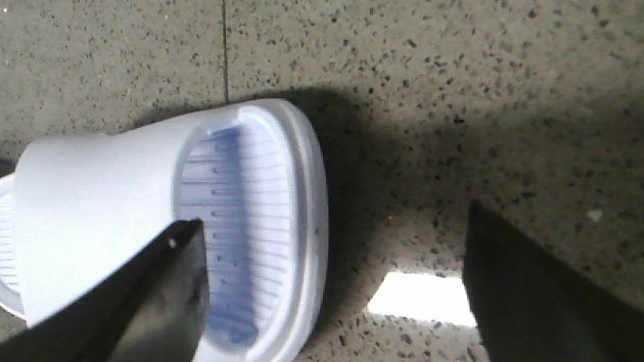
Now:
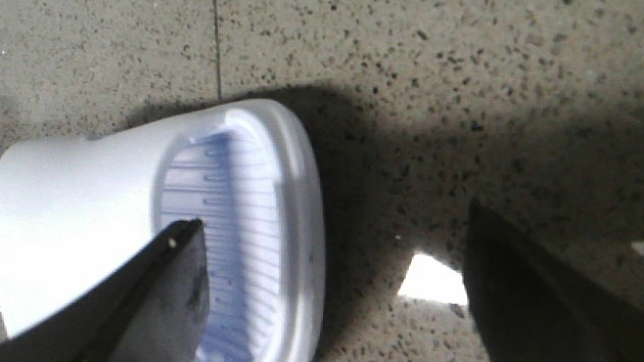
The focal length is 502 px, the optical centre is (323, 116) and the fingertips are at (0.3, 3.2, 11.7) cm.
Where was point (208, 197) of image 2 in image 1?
[216, 188]
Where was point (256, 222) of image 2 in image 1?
[263, 207]
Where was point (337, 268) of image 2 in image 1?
[335, 248]
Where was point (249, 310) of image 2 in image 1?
[255, 287]
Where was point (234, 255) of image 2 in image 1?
[241, 240]
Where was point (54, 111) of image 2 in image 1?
[59, 116]
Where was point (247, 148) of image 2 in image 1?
[257, 141]
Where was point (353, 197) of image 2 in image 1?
[350, 184]
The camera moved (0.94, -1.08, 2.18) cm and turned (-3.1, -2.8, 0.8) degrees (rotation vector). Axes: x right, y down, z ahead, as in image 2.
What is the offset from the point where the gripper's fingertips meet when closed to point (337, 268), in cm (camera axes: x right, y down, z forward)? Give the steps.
Match in image 1: (335, 248)
Lens distortion: small
With the camera's turn undone = (335, 248) rotated by (3.1, 2.8, -0.8) degrees = (361, 219)
Parallax in y = 219 - 268 = -49 px
Pixels from centre = 219 - 116 = 103 px
Depth = (focal length × move down - pixels from centre × move ahead) / parallax = (502 × (-1.08) - 103 × 2.18) / (-49) = (-542.16 - 224.54) / (-49) = -766.7 / (-49) = 15.6 cm
Right of the camera = (x - centre x) × depth / focal length = (337 - 323) × 15.6 / 502 = 0.4 cm
Down from the camera = (y - centre y) × depth / focal length = (268 - 116) × 15.6 / 502 = 4.7 cm
Offset = (right, down, depth) - fingertips = (0.4, 4.7, 15.6) - (0.3, 3.2, 11.7) = (0.1, 1.5, 3.9) cm
Is that point where the fingertips would close? no
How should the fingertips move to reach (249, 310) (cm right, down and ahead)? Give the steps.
Match in image 1: (255, 287)
Lens distortion: small
With the camera's turn undone = (255, 287) rotated by (3.1, 2.8, -0.8) degrees = (283, 257)
Parallax in y = 257 - 310 = -53 px
Pixels from centre = 257 - 116 = 141 px
Depth = (focal length × move down - pixels from centre × move ahead) / parallax = (502 × (-1.08) - 141 × 2.18) / (-53) = (-542.16 - 307.38) / (-53) = -849.54 / (-53) = 16.0 cm
Right of the camera = (x - centre x) × depth / focal length = (249 - 323) × 16.0 / 502 = -2.4 cm
Down from the camera = (y - centre y) × depth / focal length = (310 - 116) × 16.0 / 502 = 6.2 cm
Offset = (right, down, depth) - fingertips = (-2.4, 6.2, 16.0) - (0.3, 3.2, 11.7) = (-2.7, 3.0, 4.3) cm
Is that point where the fingertips would close? no
